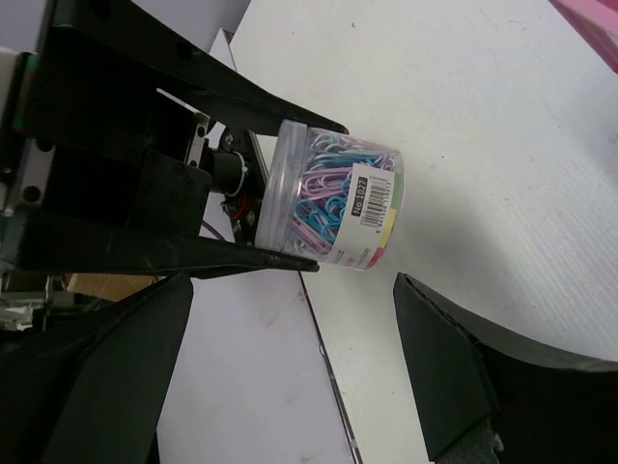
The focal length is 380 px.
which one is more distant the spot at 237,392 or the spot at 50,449 Probably the spot at 237,392.
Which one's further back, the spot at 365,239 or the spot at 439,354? The spot at 365,239 is more distant.
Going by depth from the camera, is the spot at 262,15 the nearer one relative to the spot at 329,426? nope
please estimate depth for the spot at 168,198 It's about 19.7 cm away.
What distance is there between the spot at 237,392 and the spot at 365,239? I get 46.5 cm.
